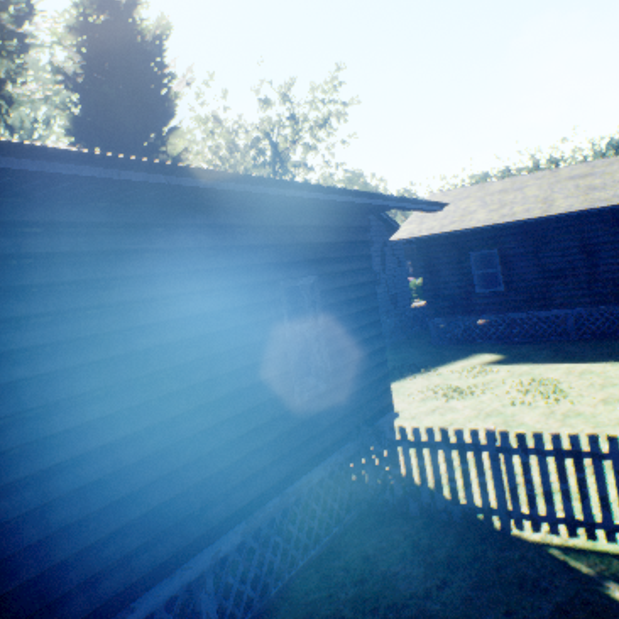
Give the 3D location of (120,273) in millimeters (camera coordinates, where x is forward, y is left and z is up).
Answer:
(4817, 1740, 345)

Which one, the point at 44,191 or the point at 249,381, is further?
the point at 249,381

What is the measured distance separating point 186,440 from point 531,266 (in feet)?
60.4

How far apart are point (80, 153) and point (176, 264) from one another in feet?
8.33

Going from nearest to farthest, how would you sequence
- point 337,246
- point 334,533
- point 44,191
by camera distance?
point 44,191, point 334,533, point 337,246

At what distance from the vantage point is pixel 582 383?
14.5 metres

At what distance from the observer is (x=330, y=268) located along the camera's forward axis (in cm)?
838

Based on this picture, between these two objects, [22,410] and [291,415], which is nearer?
[22,410]

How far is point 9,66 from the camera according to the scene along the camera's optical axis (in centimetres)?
1879

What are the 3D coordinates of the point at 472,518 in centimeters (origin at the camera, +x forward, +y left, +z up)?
(775, -208, -265)

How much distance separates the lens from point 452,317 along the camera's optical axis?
2268cm

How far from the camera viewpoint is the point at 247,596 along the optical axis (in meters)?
6.72

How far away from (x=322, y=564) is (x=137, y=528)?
10.4ft

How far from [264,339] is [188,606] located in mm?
2814

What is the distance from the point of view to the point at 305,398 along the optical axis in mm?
7379

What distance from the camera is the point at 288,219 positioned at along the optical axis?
7.43 meters

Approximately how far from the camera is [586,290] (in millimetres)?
20257

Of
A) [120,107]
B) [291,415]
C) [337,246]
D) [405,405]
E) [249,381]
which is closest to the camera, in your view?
[249,381]

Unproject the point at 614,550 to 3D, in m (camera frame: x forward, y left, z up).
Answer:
(6.97, -3.42, -2.67)

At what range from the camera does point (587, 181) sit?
21378mm

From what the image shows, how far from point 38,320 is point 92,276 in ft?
2.08

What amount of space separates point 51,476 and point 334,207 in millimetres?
5053

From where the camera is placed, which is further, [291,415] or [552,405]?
[552,405]
